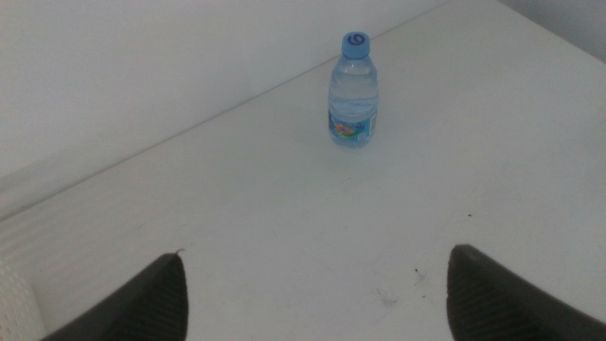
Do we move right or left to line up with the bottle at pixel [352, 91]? Right.
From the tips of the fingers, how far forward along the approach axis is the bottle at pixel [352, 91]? 40.8 cm.
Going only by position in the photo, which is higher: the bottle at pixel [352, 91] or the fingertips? The bottle at pixel [352, 91].
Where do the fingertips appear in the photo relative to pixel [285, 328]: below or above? Above.
